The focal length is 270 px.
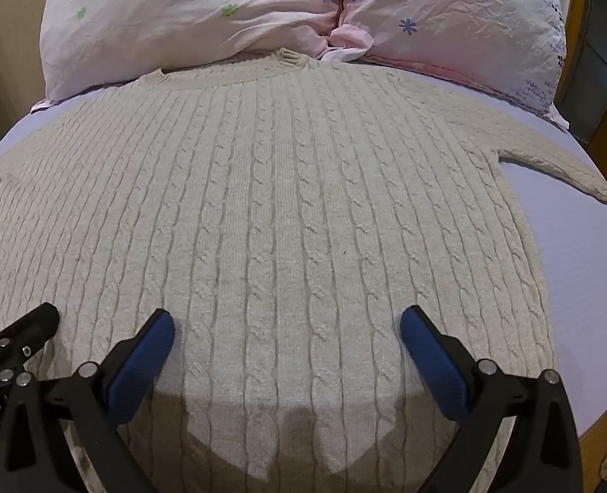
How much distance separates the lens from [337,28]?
11.63 inches

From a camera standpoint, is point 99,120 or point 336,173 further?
point 99,120

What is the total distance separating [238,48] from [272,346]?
0.363 metres

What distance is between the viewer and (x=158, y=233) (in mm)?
140

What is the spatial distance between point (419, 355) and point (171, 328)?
10.5 centimetres

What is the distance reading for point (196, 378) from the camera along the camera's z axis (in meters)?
0.101

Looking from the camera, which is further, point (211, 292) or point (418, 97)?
point (418, 97)

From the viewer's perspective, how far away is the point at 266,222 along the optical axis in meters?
0.148

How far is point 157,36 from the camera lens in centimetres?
24.3

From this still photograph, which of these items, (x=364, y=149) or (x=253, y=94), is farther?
(x=253, y=94)

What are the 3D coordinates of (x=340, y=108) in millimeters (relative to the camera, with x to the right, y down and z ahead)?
(35, -125, 224)

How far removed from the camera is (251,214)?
5.92 inches

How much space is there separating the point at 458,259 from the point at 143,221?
188mm

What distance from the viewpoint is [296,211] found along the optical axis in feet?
0.501

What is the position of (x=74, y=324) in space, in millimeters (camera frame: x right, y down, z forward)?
(-124, 44, 104)

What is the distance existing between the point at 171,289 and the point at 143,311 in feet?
0.062

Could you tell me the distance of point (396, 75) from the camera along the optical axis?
0.271 metres
